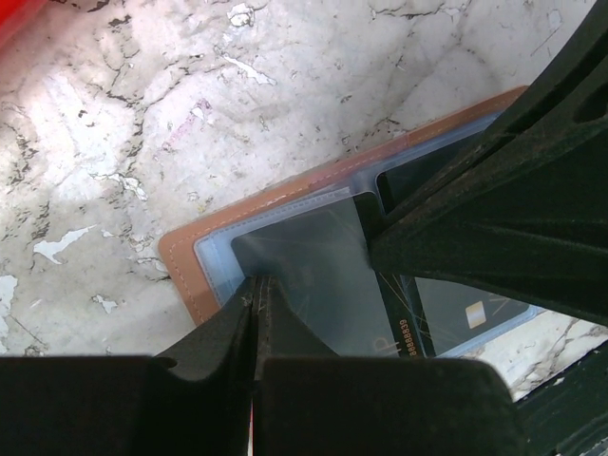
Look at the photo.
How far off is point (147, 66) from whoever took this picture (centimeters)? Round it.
Close to 13 cm.

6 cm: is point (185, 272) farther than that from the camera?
yes

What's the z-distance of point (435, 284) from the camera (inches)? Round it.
I'd estimate 7 in.

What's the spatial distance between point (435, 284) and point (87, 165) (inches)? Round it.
About 5 in apart.

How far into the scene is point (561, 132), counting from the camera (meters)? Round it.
0.09 m, roughly.

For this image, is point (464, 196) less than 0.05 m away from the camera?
no

